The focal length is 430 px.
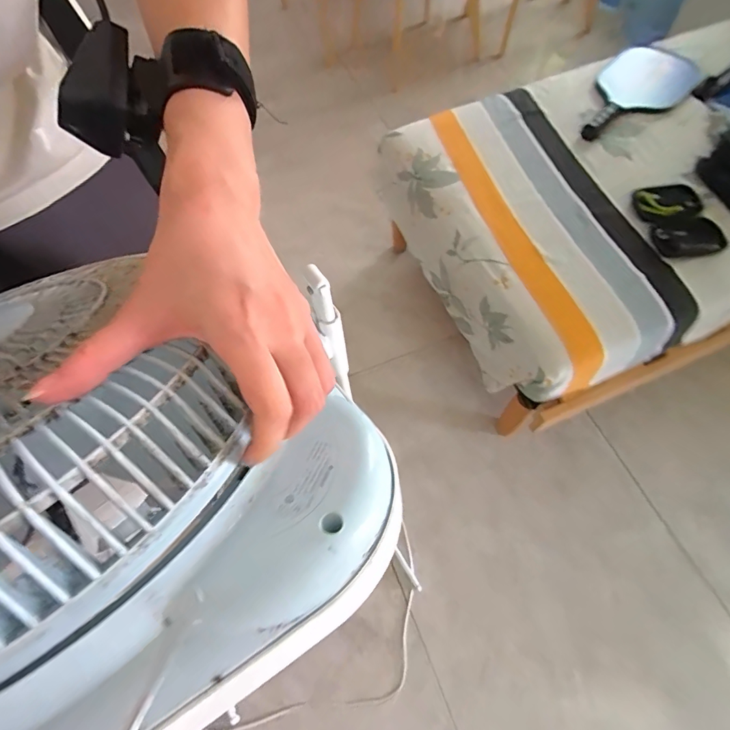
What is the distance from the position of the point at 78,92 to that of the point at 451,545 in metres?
0.96

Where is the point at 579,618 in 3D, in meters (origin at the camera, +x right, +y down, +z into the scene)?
(0.435, 0.513, 0.865)

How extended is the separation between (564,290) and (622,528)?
0.55 metres

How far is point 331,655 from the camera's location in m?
0.86

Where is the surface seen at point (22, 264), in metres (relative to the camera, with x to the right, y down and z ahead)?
(-0.281, -0.082, 0.351)

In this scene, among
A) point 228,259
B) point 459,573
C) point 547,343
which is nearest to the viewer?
point 228,259

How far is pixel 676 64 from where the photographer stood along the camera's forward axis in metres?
1.11

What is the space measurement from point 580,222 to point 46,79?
0.87 meters

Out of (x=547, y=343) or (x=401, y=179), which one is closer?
(x=547, y=343)

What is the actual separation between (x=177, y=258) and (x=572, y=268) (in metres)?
0.79

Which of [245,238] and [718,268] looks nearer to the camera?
[245,238]

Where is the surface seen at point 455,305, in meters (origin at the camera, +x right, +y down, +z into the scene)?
(0.205, -0.134, 0.969)

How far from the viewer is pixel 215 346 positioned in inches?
7.36

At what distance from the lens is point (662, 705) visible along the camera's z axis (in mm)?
788

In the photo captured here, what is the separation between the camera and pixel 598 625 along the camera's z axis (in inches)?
33.66

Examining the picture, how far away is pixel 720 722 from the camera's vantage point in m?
0.75

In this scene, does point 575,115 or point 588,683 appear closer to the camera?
point 588,683

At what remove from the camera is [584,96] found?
3.348ft

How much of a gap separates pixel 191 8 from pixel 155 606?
315 millimetres

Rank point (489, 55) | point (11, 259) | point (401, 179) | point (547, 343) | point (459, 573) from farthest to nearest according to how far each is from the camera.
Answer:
point (489, 55) → point (401, 179) → point (459, 573) → point (547, 343) → point (11, 259)

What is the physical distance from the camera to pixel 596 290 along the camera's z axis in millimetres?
776

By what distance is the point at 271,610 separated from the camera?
0.19m

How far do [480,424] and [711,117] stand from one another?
91.7 cm
